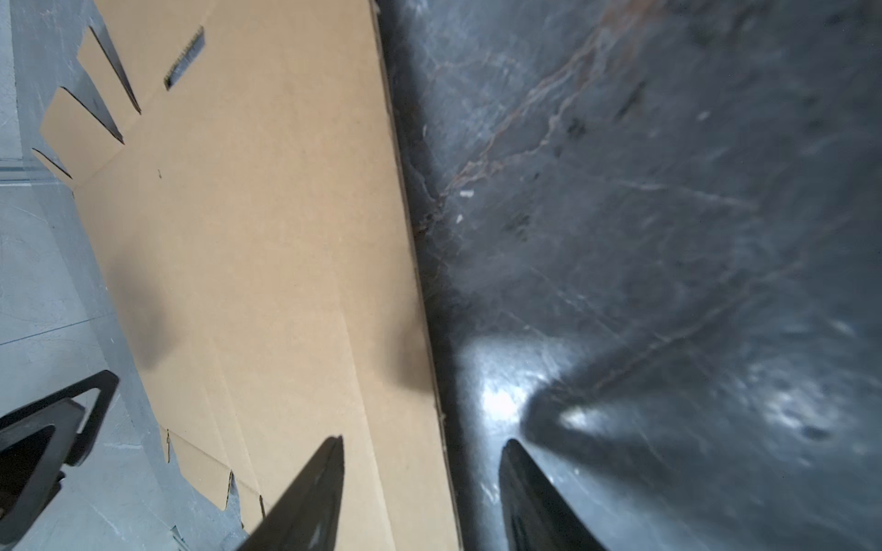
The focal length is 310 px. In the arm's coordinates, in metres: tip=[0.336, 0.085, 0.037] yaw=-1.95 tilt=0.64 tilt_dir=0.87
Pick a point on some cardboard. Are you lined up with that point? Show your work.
Cardboard: at (243, 211)
Where the gripper would land if lowered straight down: (456, 407)
Error right in the picture: about -0.110 m
Error up in the picture: about 0.062 m
Picture right, in the arm's axes = (cos(yaw), sin(yaw)) = (cos(-1.95), sin(-1.95)) = (-0.370, -0.929)
Picture up, in the arm's axes = (-sin(yaw), cos(yaw)) = (0.929, -0.370)
Move = error right * picture right + error up * picture up = -0.110 * (-0.370, -0.929) + 0.062 * (0.929, -0.370) = (0.098, 0.079) m
Goal = tip + move = (0.336, 0.085) + (0.098, 0.079) = (0.434, 0.164) m
Length of the move = sqrt(0.098^2 + 0.079^2) = 0.126 m
Lined up (within 0.02 m)? 0.126 >= 0.02, so no
